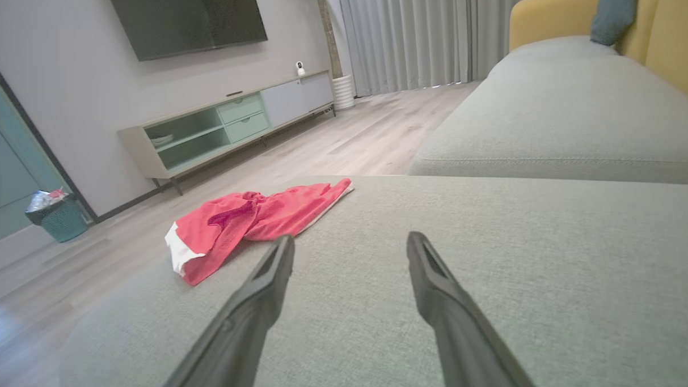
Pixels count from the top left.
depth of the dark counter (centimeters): not in this picture
garment visible: yes
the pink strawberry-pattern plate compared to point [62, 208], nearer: can't see any pink strawberry-pattern plate
